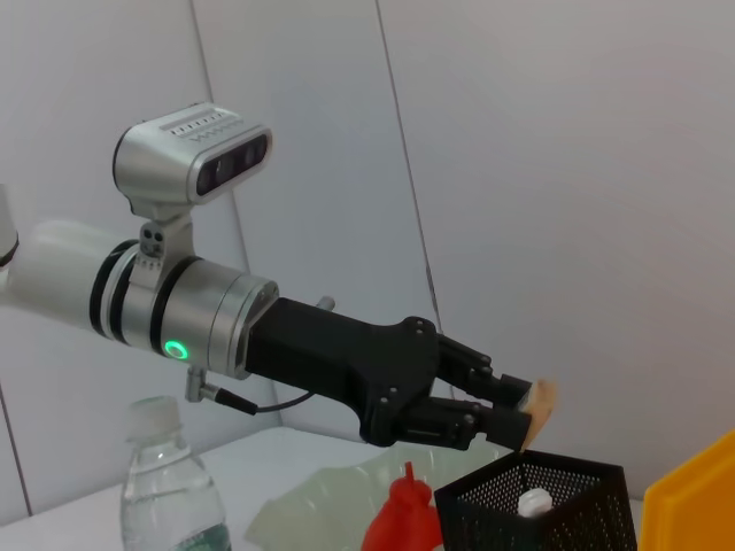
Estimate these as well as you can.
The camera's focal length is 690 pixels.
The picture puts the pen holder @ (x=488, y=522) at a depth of 35 cm.
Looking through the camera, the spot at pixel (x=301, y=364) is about 35 cm away.
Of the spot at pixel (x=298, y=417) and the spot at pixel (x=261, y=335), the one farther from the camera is the spot at pixel (x=298, y=417).
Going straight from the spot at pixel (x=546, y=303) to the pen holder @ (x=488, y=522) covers 29 cm.
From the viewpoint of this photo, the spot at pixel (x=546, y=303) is 60 cm away.
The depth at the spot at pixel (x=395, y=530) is 47 cm.
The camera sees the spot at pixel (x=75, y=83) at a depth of 88 cm.
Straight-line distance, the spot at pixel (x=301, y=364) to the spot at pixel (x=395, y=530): 18 cm.
